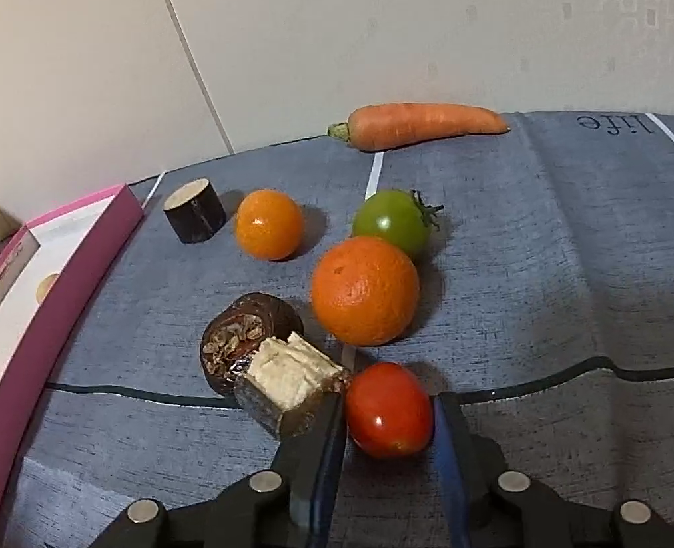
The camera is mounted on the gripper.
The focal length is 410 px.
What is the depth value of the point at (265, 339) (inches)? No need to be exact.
Approximately 6 inches.

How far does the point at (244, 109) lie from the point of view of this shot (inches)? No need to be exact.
Depth: 11 inches.

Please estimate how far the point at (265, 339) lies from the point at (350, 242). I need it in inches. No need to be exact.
They're about 2 inches apart.

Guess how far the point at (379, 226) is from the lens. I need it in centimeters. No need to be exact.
The point at (379, 226) sits about 16 centimeters away.

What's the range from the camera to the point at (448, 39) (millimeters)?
Roughly 223 millimeters from the viewpoint.

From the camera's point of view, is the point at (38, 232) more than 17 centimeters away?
Yep

